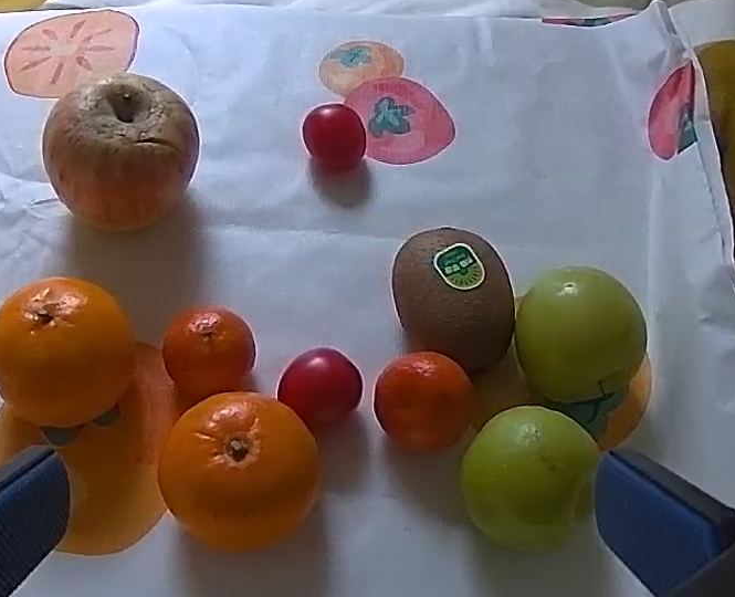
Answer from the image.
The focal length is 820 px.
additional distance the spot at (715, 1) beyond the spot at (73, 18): 28 centimeters
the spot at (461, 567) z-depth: 30 centimeters
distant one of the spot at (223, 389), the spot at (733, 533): the spot at (223, 389)
